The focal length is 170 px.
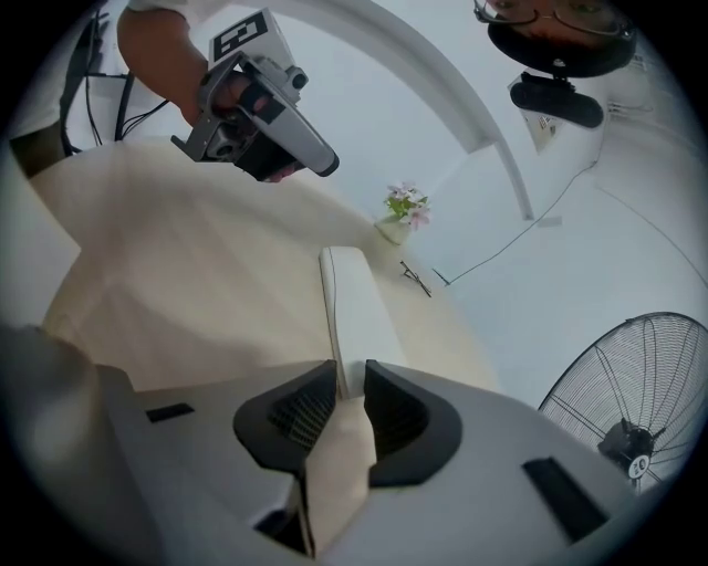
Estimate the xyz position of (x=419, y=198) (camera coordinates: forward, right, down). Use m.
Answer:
(0.433, 0.188, -0.238)

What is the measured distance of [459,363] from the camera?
0.27 meters

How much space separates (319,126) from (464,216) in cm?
91.4

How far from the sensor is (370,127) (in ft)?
2.04

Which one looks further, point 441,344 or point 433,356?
point 441,344

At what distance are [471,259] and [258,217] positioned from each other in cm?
131.4

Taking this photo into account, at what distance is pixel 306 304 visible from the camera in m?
0.15

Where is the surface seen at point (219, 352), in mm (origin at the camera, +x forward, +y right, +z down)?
(80, -80, 42)

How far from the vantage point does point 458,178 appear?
71.5 centimetres

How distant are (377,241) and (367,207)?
555 millimetres

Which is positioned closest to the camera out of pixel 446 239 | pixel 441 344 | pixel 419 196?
pixel 441 344

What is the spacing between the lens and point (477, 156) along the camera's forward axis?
63.8cm

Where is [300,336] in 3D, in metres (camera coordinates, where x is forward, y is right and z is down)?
(0.126, -0.043, 0.044)

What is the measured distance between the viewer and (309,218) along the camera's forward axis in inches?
11.07

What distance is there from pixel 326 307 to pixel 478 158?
1.05 meters

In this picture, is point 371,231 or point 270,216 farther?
point 371,231

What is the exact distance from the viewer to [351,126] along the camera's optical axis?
2.022 ft

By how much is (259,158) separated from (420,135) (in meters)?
0.89

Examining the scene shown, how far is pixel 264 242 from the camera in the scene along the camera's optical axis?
6.76 inches

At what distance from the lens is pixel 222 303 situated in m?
0.10

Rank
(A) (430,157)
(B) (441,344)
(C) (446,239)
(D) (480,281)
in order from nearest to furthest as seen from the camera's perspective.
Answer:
(B) (441,344) → (A) (430,157) → (C) (446,239) → (D) (480,281)

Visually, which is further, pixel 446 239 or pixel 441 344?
pixel 446 239

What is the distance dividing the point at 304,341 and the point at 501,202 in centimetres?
127.9
